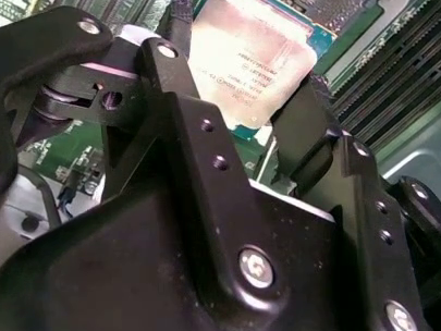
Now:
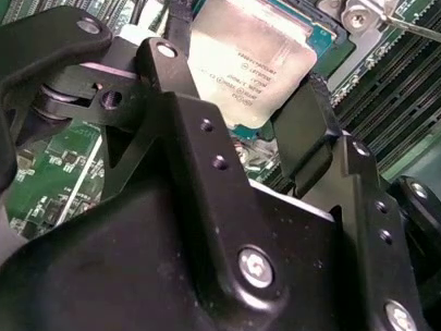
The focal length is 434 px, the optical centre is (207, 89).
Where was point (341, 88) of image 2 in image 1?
[368, 50]
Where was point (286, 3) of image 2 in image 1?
out of view
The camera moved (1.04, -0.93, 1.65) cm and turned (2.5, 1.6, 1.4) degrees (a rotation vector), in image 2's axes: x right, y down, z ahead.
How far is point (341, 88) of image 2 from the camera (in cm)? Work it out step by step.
Match in image 1: (368, 50)
Lens distortion: small
Without the rotation = (368, 50) rotated by (-2.5, -1.6, -1.4) degrees = (353, 66)
Parallax in y = 66 - 88 = -22 px
Pixels from centre = 66 - 89 = -23 px
Depth = (focal length · move down - pixels from centre · move ahead) / parallax = (434 · (-0.93) - (-23) · 1.65) / (-22) = (-403.62 - (-37.95)) / (-22) = -365.67 / (-22) = 16.6 cm
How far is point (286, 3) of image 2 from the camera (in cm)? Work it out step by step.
Match in image 1: out of view, so can't triangulate
Depth ≈ 14.2 cm
